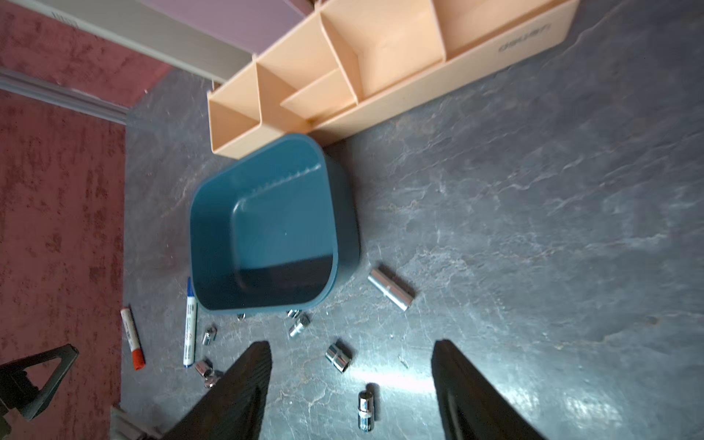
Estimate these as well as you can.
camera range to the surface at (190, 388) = 44 centimetres
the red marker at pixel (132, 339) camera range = 55 centimetres
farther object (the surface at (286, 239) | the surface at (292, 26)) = The surface at (286, 239)
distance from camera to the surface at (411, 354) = 24 centimetres
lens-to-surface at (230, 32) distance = 23 centimetres
